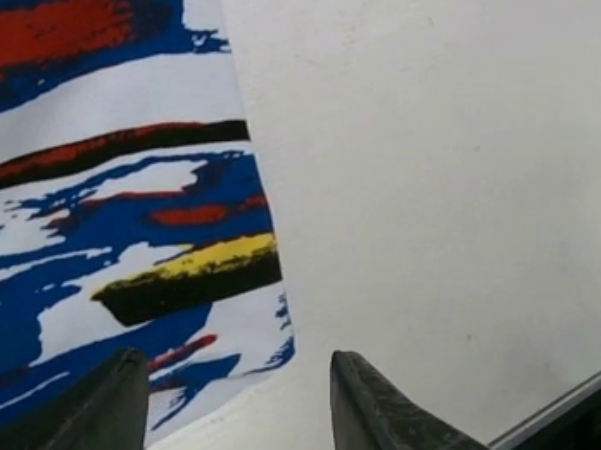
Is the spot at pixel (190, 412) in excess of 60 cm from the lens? Nope
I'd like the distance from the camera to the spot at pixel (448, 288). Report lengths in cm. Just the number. 38.8
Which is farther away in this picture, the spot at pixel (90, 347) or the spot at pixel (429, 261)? spot at pixel (429, 261)
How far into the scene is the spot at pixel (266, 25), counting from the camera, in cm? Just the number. 32.0
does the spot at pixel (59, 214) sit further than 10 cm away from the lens Yep
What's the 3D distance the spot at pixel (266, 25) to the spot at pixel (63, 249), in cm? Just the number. 14.3
